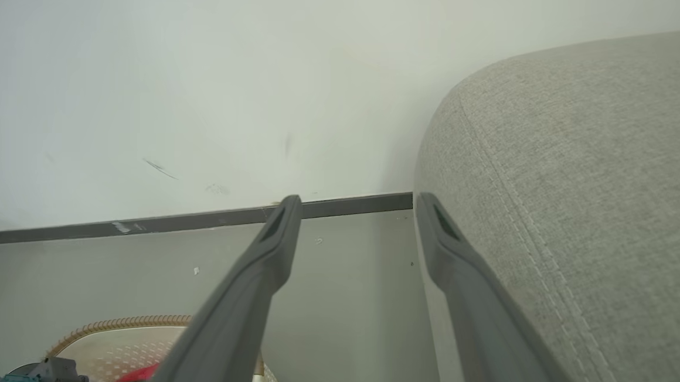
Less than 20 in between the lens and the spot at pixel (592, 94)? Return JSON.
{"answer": true}
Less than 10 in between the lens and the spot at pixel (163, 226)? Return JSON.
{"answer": false}
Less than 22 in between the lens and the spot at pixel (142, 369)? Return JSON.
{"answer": true}
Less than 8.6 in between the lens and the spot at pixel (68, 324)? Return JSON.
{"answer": false}
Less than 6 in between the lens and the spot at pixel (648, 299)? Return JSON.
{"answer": true}
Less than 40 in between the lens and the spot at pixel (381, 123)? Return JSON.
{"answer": true}
